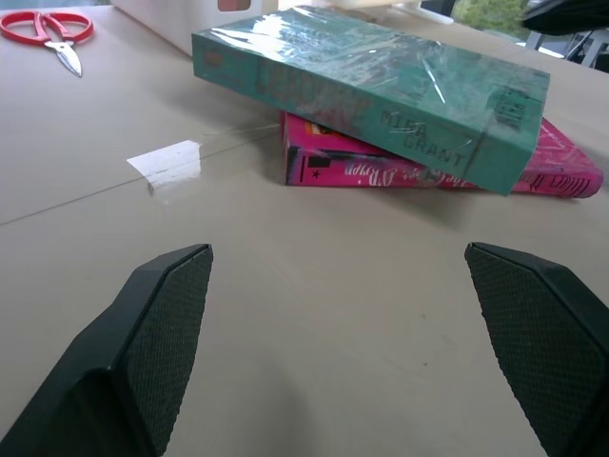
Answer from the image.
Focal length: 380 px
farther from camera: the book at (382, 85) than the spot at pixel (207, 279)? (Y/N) Y
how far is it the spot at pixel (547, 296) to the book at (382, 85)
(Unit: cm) ~18.9 cm
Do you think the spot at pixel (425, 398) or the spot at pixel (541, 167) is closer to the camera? the spot at pixel (425, 398)
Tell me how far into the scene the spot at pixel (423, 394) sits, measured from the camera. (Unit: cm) ~14.7 cm
